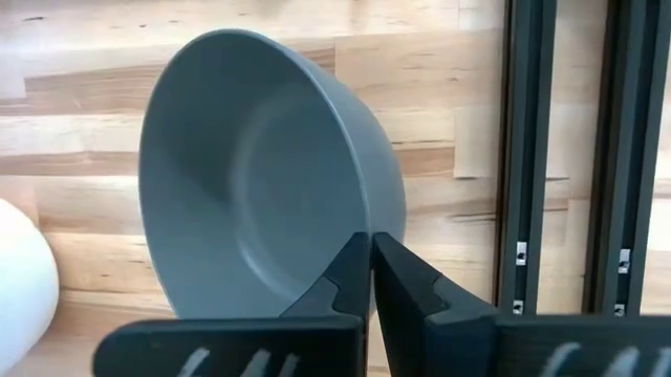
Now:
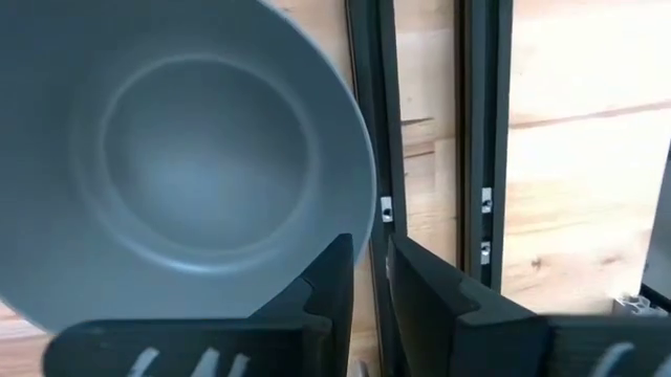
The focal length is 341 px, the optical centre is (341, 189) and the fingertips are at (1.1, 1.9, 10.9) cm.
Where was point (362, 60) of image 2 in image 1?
[518, 126]
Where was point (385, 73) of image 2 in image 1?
[536, 134]
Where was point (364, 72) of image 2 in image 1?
[517, 135]
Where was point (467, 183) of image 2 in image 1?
[603, 241]
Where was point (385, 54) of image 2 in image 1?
[539, 120]
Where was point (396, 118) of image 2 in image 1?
[542, 170]
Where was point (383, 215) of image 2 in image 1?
[517, 258]
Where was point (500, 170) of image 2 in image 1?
[641, 234]
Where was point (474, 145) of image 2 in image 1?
[615, 205]
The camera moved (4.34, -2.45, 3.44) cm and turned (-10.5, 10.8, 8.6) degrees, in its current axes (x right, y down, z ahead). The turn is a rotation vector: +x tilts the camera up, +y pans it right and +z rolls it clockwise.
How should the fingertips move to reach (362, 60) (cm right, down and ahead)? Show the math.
In image 1: (518, 126)
Lens distortion: small
Without the rotation = (518, 126) rotated by (10.5, -10.8, -8.6) degrees = (435, 45)
Shift in x = 435 − 362 = 73 px
Pixels from centre = 435 − 341 = 94 px
Depth = (focal length × move right − pixels from centre × move ahead) / shift = (341 × 4.34 − 94 × 3.44) / 73 = (1479.94 − 323.36) / 73 = 1156.58 / 73 = 15.8 cm
Right of the camera = (x − centre x) × depth / focal length = (362 − 341) × 15.8 / 341 = 1.0 cm
Down from the camera = (y − centre y) × depth / focal length = (60 − 189) × 15.8 / 341 = -6.0 cm
Offset = (right, down, depth) − fingertips = (1.0, -6.0, 15.8) − (1.1, 1.9, 10.9) = (-0.1, -7.9, 4.9) cm
Would the fingertips close on that exact spot? no
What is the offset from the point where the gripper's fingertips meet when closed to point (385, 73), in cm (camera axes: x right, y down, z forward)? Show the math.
In image 1: (536, 134)
Lens distortion: small
Without the rotation = (536, 134) rotated by (10.5, -10.8, -8.6) degrees = (452, 51)
Shift in x = 452 − 385 = 67 px
Pixels from centre = 452 − 341 = 111 px
Depth = (focal length × move right − pixels from centre × move ahead) / shift = (341 × 4.34 − 111 × 3.44) / 67 = (1479.94 − 381.84) / 67 = 1098.1 / 67 = 16.4 cm
Right of the camera = (x − centre x) × depth / focal length = (385 − 341) × 16.4 / 341 = 2.1 cm
Down from the camera = (y − centre y) × depth / focal length = (73 − 189) × 16.4 / 341 = -5.6 cm
Offset = (right, down, depth) − fingertips = (2.1, -5.6, 16.4) − (1.1, 1.9, 10.9) = (1.0, -7.5, 5.5) cm
Would the fingertips close on that exact spot? no
